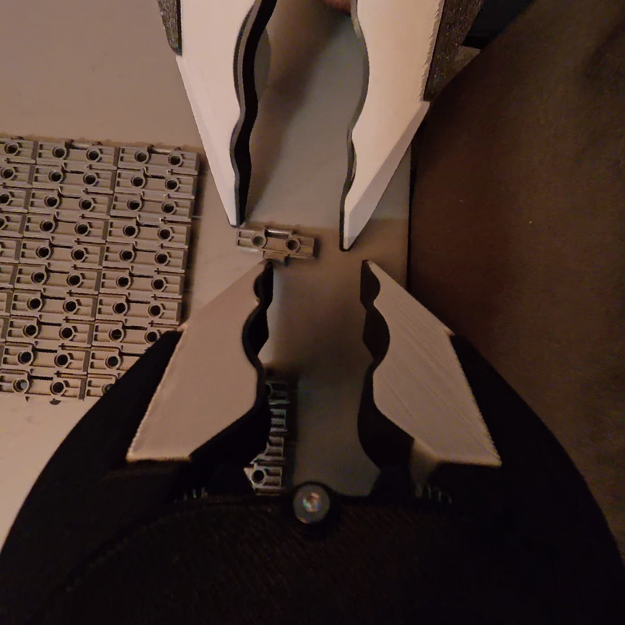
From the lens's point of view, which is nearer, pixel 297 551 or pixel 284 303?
pixel 297 551

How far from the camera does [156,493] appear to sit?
5.9cm

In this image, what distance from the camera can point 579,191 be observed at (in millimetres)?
118

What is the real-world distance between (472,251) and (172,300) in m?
0.140

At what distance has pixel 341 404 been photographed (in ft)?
0.502

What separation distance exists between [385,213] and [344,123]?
2.04 inches

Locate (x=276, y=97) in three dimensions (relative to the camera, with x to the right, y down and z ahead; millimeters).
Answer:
(-18, -112, 161)

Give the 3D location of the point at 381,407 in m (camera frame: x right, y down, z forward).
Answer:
(0.016, 0.021, 0.073)

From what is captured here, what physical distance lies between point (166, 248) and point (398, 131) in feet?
0.367

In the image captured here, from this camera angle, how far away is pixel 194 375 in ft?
0.267

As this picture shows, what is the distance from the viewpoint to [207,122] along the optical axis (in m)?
0.116

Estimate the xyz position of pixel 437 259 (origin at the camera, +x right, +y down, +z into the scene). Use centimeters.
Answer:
(6.1, -2.6, 15.2)

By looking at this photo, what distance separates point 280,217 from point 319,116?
0.057 metres

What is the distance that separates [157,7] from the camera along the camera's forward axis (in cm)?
16.4

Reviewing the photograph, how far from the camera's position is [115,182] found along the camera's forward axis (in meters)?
0.153

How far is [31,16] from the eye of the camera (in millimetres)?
163

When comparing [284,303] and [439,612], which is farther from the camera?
[284,303]

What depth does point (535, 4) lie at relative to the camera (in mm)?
139

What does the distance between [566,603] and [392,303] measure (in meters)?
0.076

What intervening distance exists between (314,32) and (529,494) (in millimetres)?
213

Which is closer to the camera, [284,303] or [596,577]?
[596,577]
